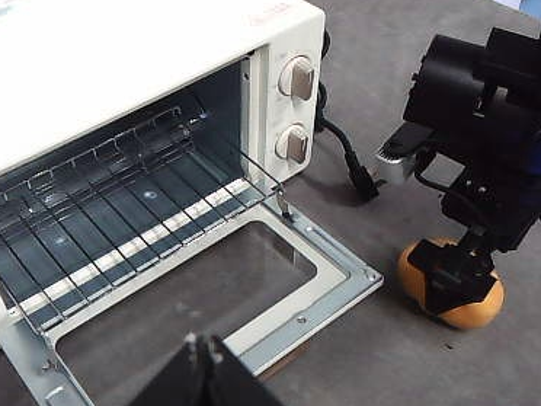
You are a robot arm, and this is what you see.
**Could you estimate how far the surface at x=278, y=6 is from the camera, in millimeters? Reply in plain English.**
The camera sees the surface at x=278, y=6 at a depth of 569 mm.

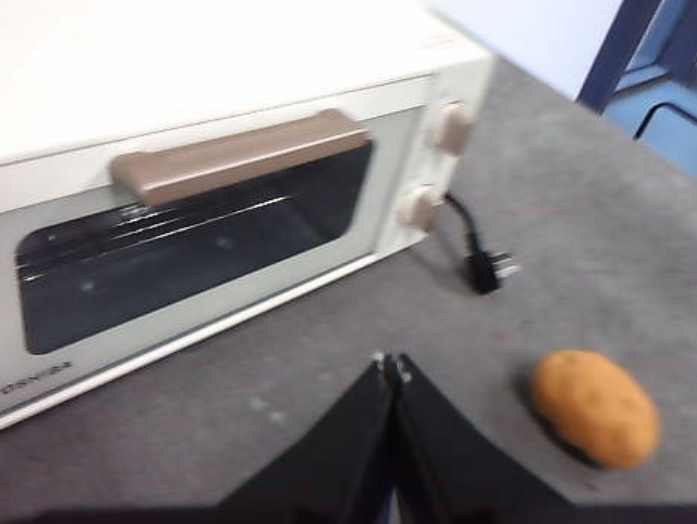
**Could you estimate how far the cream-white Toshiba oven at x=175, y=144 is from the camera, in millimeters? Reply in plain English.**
The camera sees the cream-white Toshiba oven at x=175, y=144 at a depth of 321 mm.

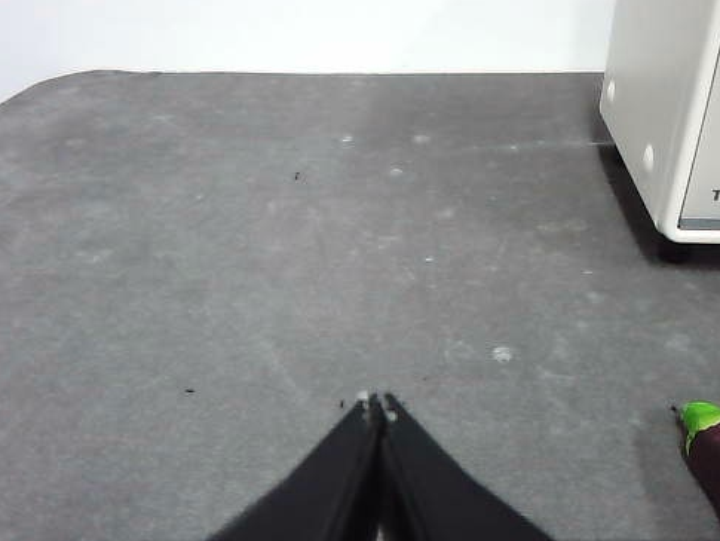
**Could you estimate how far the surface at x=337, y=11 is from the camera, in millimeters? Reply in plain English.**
The camera sees the surface at x=337, y=11 at a depth of 718 mm.

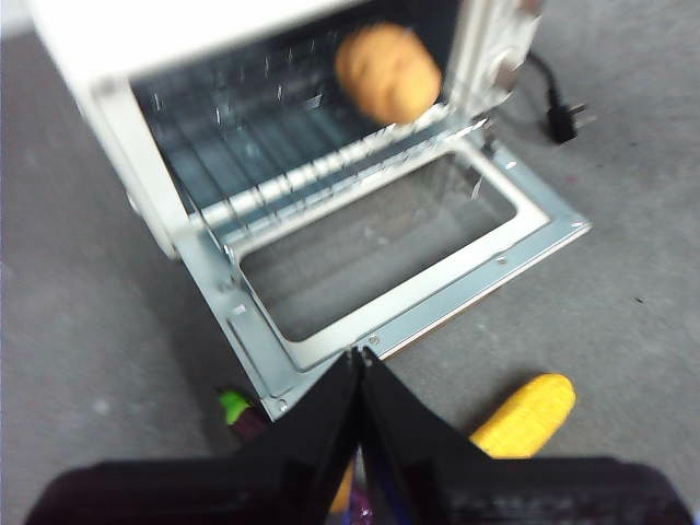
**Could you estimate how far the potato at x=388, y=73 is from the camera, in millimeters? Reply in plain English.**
The camera sees the potato at x=388, y=73 at a depth of 389 mm.

